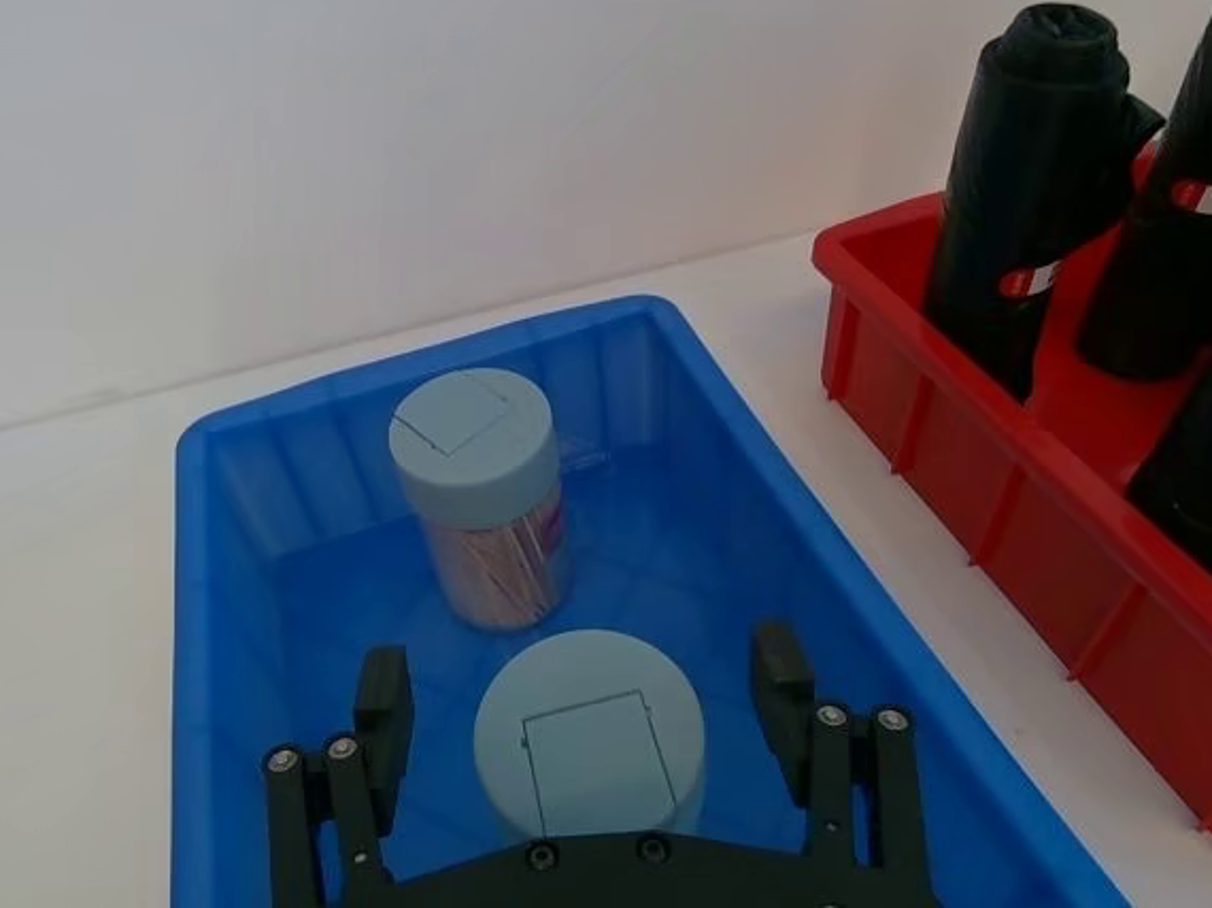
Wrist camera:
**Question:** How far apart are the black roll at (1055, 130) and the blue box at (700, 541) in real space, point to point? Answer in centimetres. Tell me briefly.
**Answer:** approx 16.6 centimeters

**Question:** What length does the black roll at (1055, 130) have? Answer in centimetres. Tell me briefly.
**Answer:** 10.3 centimeters or so.

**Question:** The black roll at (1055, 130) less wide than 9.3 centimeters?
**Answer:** yes

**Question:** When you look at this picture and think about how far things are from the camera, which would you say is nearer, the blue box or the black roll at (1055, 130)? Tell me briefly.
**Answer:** the black roll

